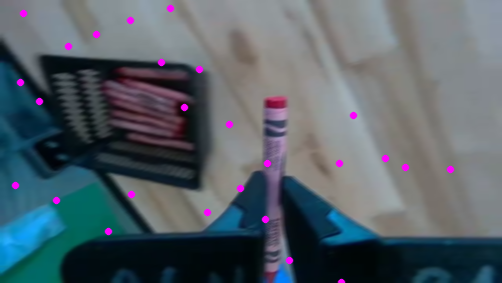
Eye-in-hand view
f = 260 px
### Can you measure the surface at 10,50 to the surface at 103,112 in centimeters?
14.4 cm

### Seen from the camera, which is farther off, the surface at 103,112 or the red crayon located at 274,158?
the surface at 103,112

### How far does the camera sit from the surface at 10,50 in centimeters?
30.0 cm

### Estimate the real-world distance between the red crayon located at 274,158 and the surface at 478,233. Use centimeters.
25.1 cm

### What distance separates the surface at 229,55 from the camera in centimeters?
22.8 cm

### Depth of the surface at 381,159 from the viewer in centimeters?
22.9 cm

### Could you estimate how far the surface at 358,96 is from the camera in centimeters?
21.2 cm

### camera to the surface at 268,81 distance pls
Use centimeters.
22.8 cm

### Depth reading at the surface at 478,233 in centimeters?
23.2 cm

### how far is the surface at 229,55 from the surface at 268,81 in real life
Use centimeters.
4.2 cm

